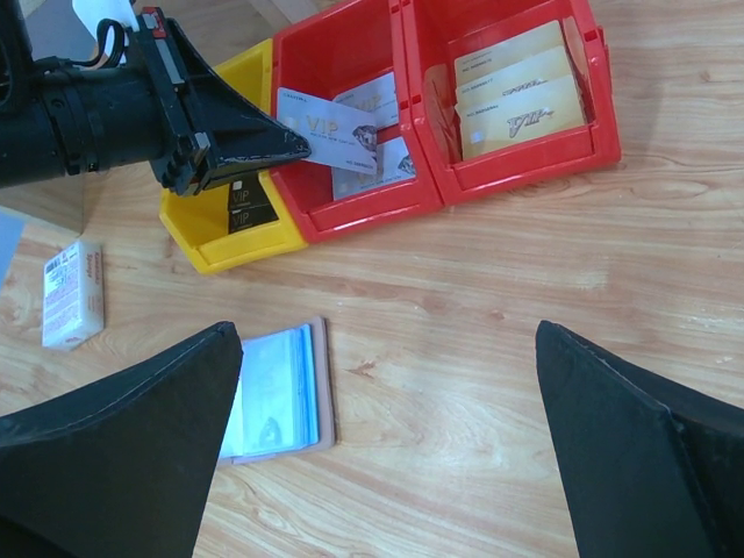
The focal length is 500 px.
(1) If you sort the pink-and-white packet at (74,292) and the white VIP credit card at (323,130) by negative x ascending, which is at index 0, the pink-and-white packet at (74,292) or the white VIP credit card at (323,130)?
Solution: the white VIP credit card
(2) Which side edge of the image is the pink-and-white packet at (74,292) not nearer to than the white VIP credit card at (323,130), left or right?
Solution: right
